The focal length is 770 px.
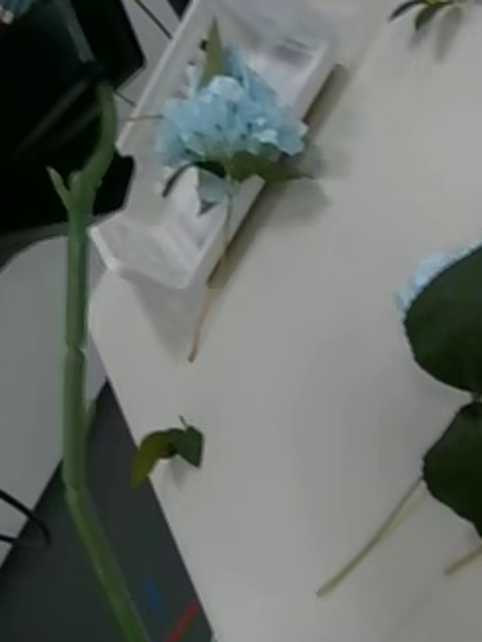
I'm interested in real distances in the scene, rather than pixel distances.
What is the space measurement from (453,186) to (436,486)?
28.2 centimetres

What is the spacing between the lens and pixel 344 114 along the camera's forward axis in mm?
842

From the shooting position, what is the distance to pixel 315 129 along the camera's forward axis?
88.3 centimetres

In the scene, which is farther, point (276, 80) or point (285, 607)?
point (276, 80)

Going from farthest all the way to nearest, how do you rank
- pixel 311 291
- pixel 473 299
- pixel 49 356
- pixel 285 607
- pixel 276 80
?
1. pixel 49 356
2. pixel 276 80
3. pixel 311 291
4. pixel 285 607
5. pixel 473 299

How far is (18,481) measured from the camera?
3.077 m

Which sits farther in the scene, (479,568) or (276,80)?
(276,80)

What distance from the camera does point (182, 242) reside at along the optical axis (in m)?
1.038

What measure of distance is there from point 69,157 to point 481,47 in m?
0.561

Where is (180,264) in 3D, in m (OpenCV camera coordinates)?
(-0.078, -0.073, 1.010)

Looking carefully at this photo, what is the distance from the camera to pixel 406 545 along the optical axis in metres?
0.541

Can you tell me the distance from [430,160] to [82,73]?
1.760 ft

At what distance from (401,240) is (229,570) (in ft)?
1.118

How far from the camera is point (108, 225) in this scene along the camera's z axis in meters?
1.049

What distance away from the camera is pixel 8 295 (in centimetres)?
272.8

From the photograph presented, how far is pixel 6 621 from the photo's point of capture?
300.3cm

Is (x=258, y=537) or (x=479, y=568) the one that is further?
(x=258, y=537)

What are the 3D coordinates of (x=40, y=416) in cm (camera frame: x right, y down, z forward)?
(-77.3, 37.1, 298.7)

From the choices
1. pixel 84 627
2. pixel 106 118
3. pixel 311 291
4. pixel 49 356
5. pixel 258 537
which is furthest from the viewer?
pixel 49 356

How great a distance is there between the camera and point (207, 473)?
2.616ft

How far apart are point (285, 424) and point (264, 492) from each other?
66 millimetres

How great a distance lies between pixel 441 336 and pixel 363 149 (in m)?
0.351

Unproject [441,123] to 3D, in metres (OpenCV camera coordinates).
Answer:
(0.182, -0.178, 0.693)
